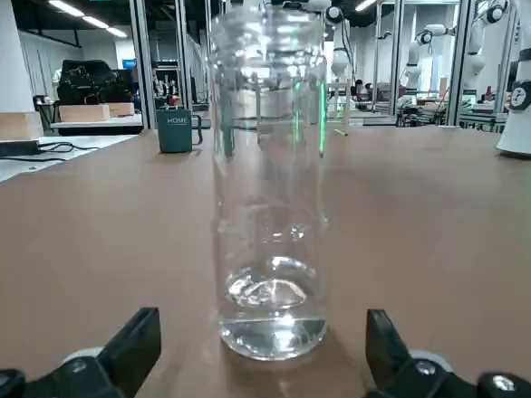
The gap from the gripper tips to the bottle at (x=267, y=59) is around 10.9 cm.
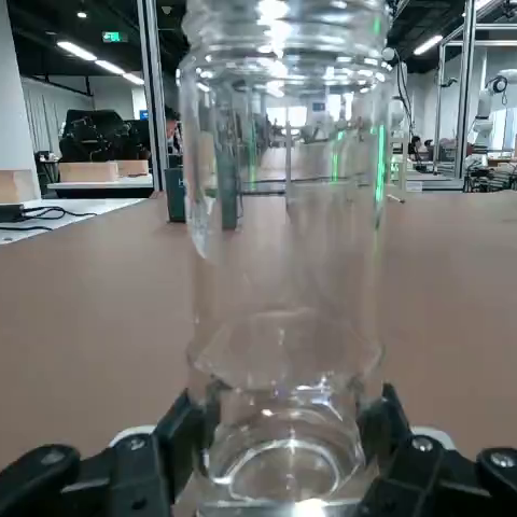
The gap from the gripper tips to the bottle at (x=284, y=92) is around 10.7 cm.
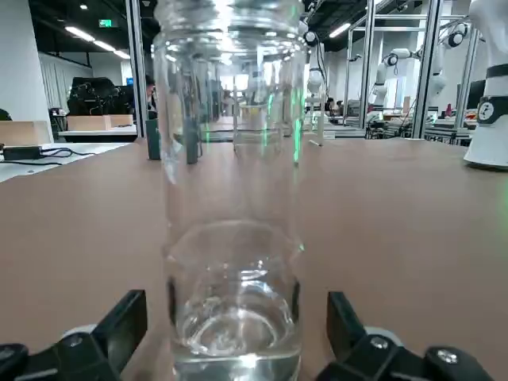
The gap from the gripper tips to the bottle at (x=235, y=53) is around 11.2 cm.
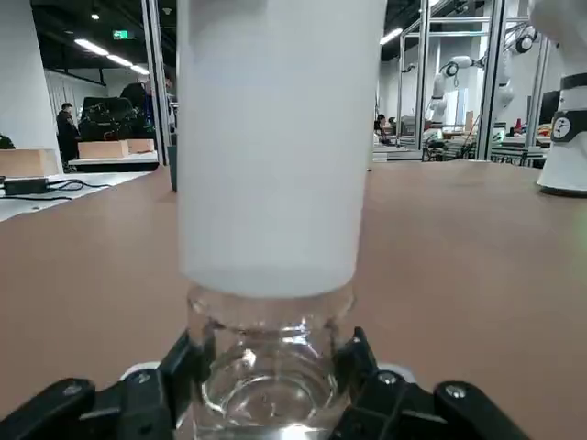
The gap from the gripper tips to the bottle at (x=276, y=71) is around 11.0 cm.
